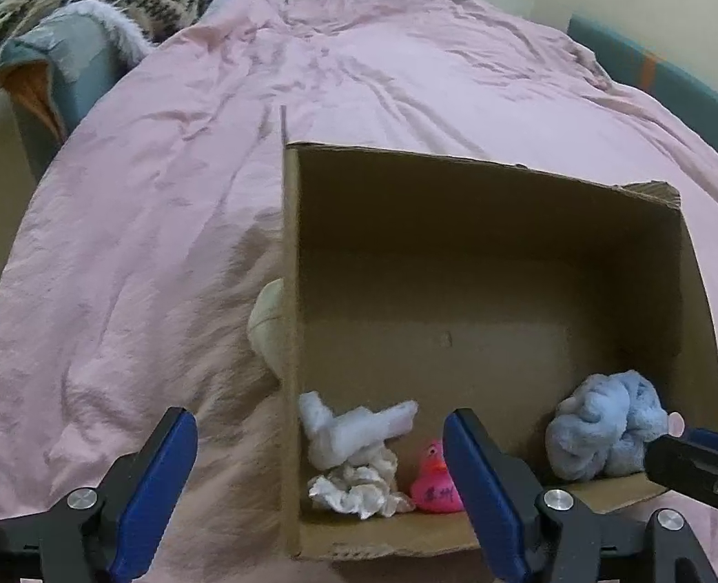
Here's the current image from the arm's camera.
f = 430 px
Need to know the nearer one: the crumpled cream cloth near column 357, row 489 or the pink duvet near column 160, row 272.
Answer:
crumpled cream cloth
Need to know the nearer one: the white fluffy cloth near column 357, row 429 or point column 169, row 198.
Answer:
white fluffy cloth near column 357, row 429
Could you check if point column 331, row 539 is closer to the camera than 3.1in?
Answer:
no
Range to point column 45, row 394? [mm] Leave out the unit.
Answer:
231
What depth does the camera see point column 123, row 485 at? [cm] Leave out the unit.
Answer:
7.2
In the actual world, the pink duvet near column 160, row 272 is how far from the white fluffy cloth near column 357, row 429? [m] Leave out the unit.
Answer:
0.207
